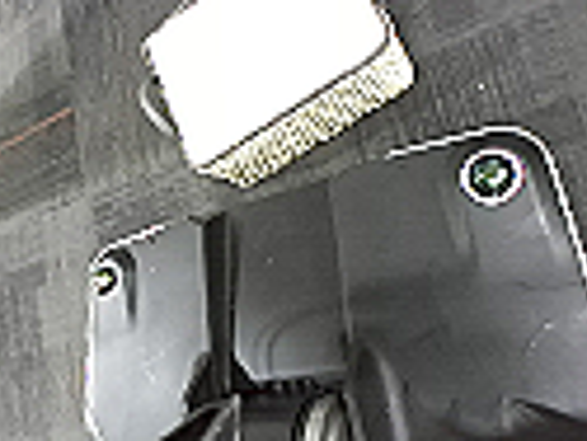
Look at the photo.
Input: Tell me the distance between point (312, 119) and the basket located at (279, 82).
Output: 8.5 centimetres
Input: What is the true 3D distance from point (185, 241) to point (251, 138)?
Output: 20.1 centimetres
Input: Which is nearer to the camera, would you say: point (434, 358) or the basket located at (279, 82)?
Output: Point (434, 358)
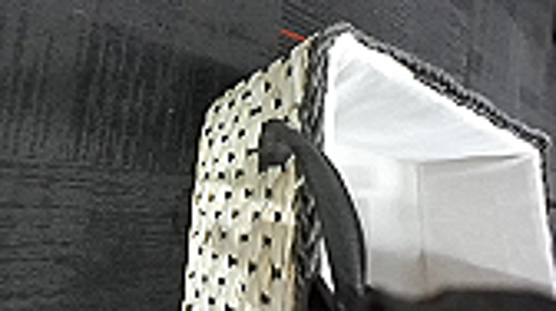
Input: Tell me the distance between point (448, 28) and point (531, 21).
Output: 62.8 centimetres
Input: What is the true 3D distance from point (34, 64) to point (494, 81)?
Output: 115.5 centimetres
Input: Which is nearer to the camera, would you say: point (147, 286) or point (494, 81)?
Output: Point (147, 286)
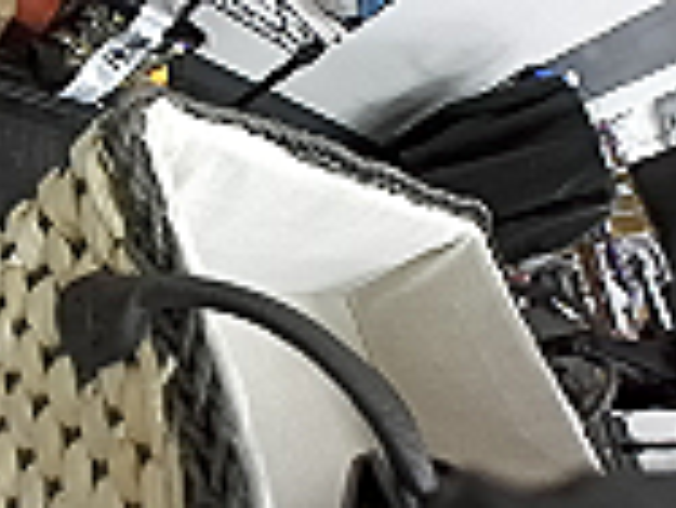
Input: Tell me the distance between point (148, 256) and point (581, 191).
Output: 146.2 centimetres
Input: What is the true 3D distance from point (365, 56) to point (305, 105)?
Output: 30.5 centimetres
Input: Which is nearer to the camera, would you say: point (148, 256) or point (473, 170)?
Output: Point (148, 256)
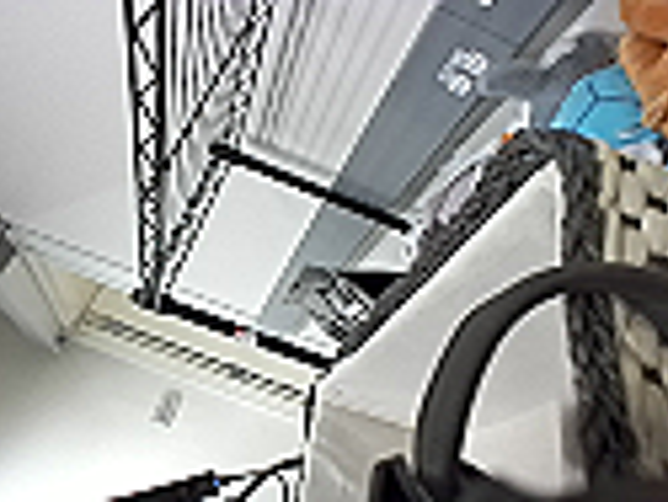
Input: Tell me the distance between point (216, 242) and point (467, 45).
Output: 89.4 centimetres
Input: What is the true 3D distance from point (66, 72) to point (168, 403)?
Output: 217.5 centimetres
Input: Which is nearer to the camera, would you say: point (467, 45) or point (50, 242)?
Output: Point (467, 45)
